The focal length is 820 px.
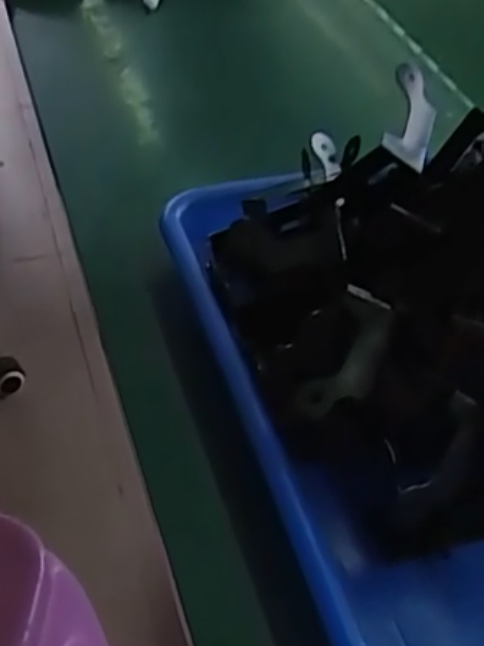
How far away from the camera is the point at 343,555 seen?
35.7 centimetres

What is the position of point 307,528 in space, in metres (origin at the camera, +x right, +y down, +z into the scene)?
(0.029, 0.092, 0.360)

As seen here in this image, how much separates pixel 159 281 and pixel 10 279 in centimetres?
123.8

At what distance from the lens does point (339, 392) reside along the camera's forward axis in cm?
32.5

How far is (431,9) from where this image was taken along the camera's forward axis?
5.563ft

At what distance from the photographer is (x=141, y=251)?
479 mm

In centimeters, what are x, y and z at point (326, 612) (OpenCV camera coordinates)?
(3.9, 13.2, 36.5)

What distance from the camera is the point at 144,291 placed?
453mm

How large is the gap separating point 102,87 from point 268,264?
10.41 inches

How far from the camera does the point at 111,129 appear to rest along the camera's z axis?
21.80 inches

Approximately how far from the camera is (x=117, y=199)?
0.53 m

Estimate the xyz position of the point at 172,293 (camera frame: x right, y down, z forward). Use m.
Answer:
(-0.038, -0.015, 0.446)

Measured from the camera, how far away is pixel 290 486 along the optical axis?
354 mm

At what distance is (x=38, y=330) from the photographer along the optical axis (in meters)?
1.55
